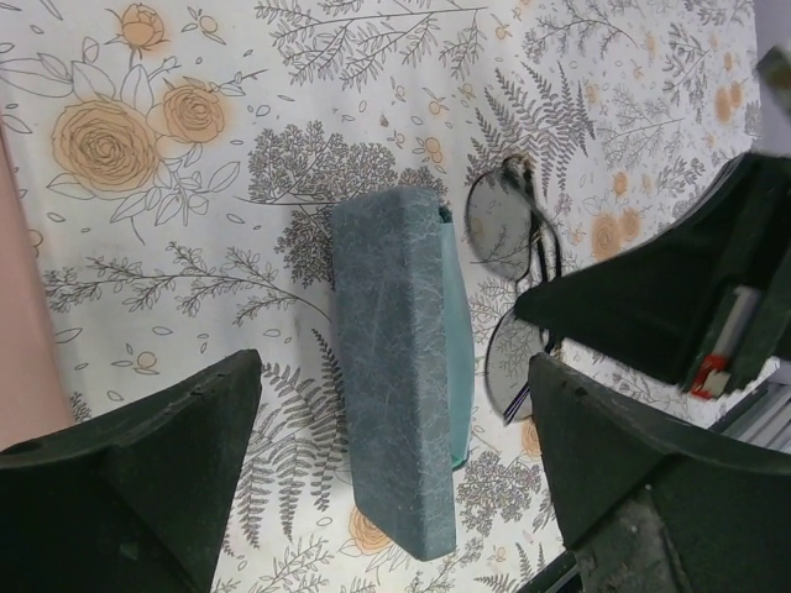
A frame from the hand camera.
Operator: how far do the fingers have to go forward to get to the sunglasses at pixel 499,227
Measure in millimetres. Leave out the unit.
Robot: 176
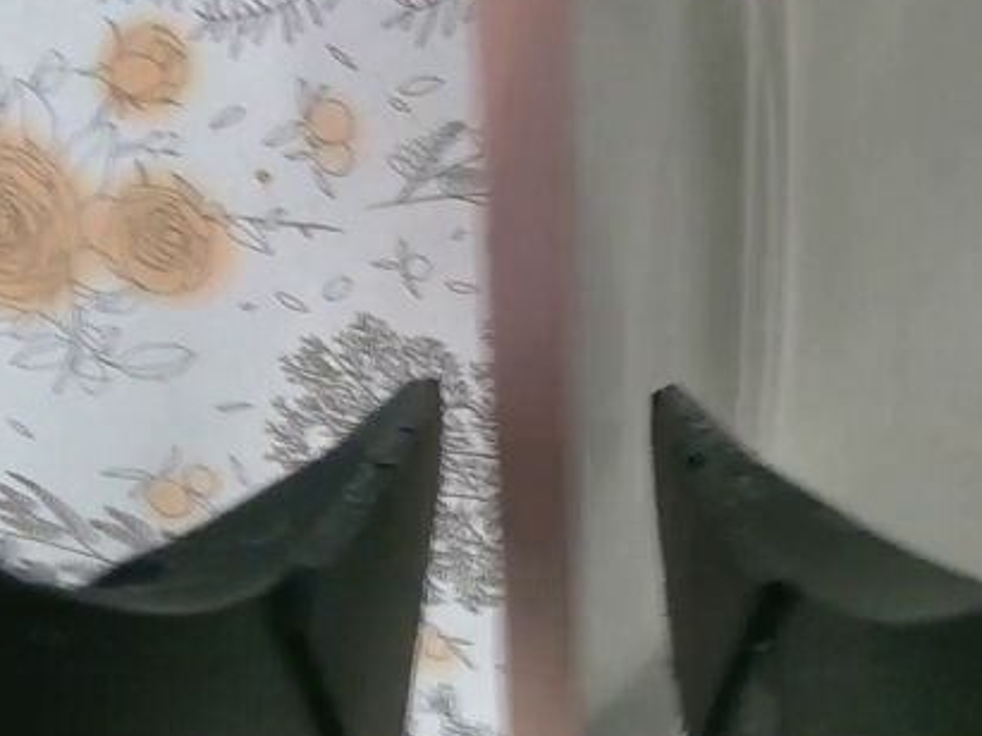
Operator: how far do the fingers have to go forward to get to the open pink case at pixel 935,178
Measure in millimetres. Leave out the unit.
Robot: 53
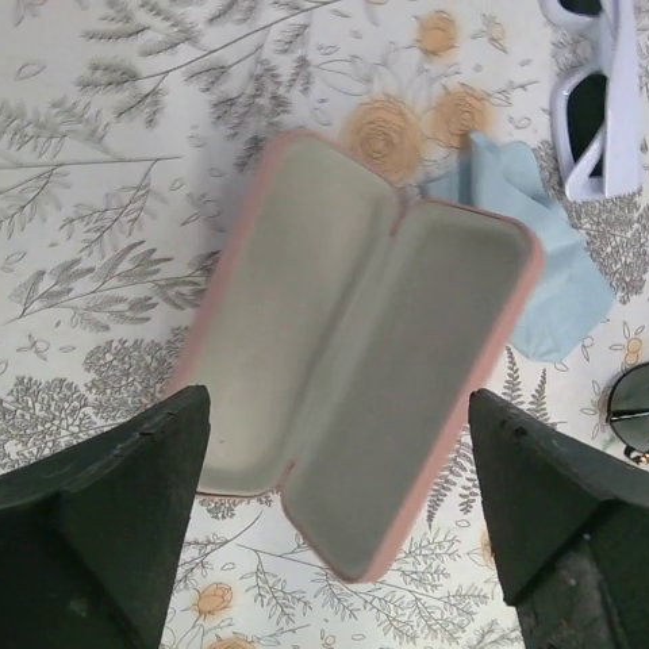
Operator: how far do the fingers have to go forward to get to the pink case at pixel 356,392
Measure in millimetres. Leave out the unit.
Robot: 47
